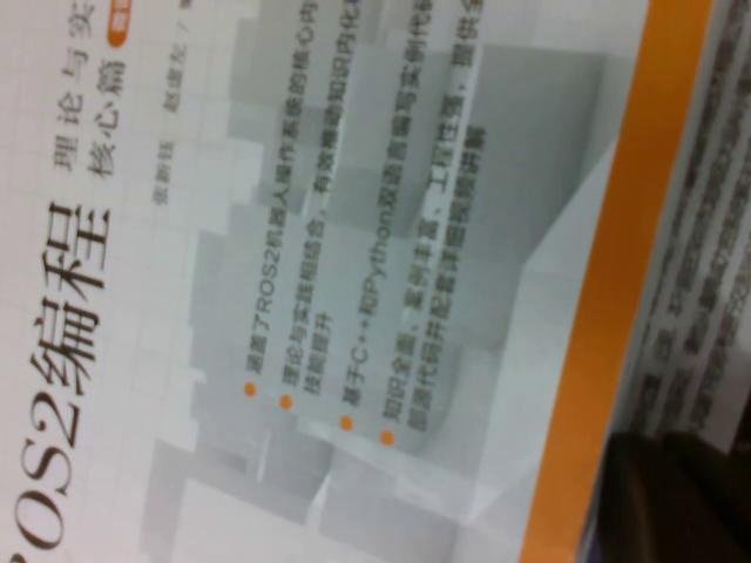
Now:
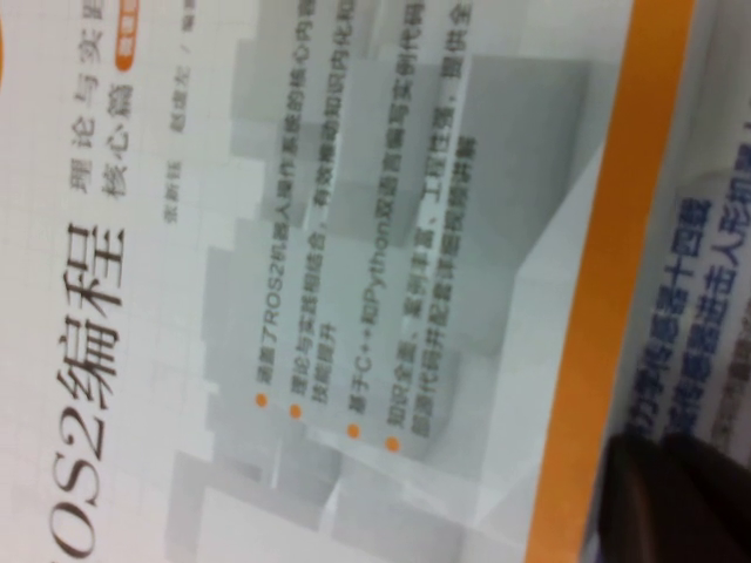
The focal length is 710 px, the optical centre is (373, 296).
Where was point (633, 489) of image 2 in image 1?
on the gripper
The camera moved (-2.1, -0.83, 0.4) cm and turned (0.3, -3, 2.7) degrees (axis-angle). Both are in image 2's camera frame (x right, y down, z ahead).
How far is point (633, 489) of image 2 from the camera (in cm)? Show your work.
In image 1: it moves with the camera, so can't triangulate
Depth: about 9.9 cm
